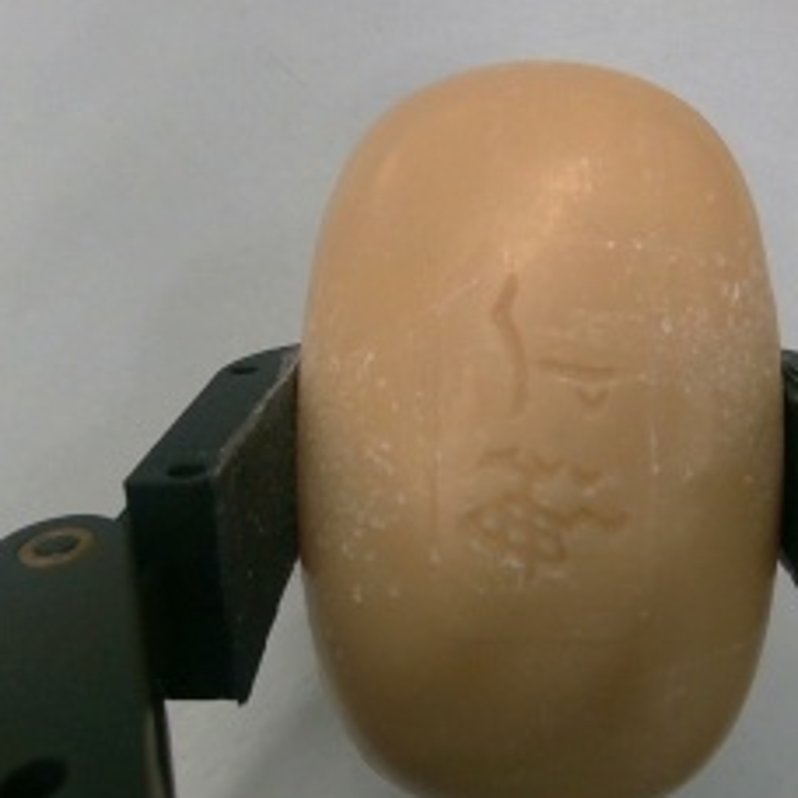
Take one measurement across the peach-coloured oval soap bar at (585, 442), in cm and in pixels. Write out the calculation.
True size ~ 5.3 cm
Opposite edges: (299, 442), (778, 442)
Apparent size = 778 - 299 = 479 px
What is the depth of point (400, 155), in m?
0.080
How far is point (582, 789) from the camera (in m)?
0.080
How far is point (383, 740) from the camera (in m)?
0.082
